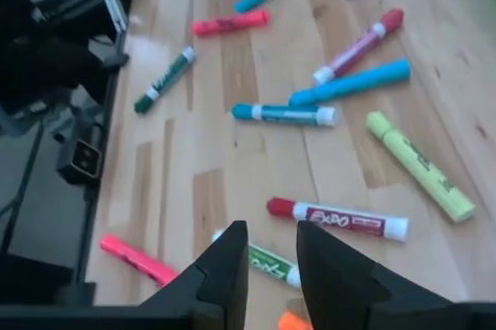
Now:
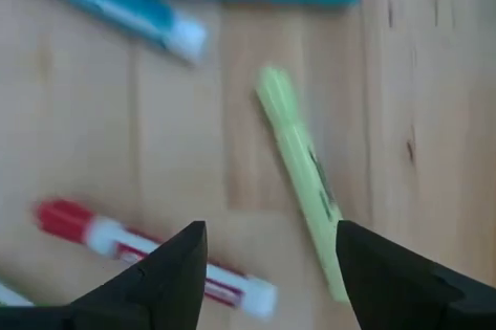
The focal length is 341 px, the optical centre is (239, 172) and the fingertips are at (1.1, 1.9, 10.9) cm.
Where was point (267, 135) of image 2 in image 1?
[380, 146]
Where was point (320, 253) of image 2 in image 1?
[433, 196]
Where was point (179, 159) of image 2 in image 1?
[334, 169]
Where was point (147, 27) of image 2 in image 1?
[306, 115]
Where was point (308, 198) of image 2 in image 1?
[412, 164]
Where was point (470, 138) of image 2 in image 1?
out of view
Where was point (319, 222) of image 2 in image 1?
[423, 175]
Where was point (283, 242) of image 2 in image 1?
[407, 197]
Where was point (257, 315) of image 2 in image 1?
[397, 236]
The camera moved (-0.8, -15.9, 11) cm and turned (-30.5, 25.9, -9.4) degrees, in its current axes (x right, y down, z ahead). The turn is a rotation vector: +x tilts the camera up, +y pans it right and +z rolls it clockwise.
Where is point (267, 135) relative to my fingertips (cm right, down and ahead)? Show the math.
Match in image 1: (380, 146)
Lens distortion: small
Without the rotation = (380, 146) rotated by (30.5, -25.9, 9.4) degrees = (245, -41)
Shift in y = -41 − 135 = -176 px
Pixels from centre = -41 − 172 = -213 px
Depth = (focal length × move down − pixels from centre × move ahead) / shift = (341 × (-15.9) − (-213) × 11) / (-176) = (-5421.9 − (-2343)) / (-176) = -3078.9 / (-176) = 17.5 cm
Right of the camera = (x − centre x) × depth / focal length = (267 − 239) × 17.5 / 341 = 1.4 cm
Down from the camera = (y − centre y) × depth / focal length = (135 − 172) × 17.5 / 341 = -1.9 cm
Offset = (right, down, depth) − fingertips = (1.4, -1.9, 17.5) − (1.1, 1.9, 10.9) = (0.3, -3.8, 6.6) cm
Is that point where the fingertips would close? no
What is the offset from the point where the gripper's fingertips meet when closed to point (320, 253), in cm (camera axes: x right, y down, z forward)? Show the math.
Match in image 1: (433, 196)
Lens distortion: small
Without the rotation = (433, 196) rotated by (30.5, -25.9, 9.4) degrees = (276, 29)
Shift in y = 29 − 253 = -224 px
Pixels from centre = 29 − 172 = -143 px
Depth = (focal length × move down − pixels from centre × move ahead) / shift = (341 × (-15.9) − (-143) × 11) / (-224) = (-5421.9 − (-1573)) / (-224) = -3848.9 / (-224) = 17.2 cm
Right of the camera = (x − centre x) × depth / focal length = (320 − 239) × 17.2 / 341 = 4.1 cm
Down from the camera = (y − centre y) × depth / focal length = (253 − 172) × 17.2 / 341 = 4.1 cm
Offset = (right, down, depth) − fingertips = (4.1, 4.1, 17.2) − (1.1, 1.9, 10.9) = (3.0, 2.2, 6.3) cm
Is that point where the fingertips would close? no
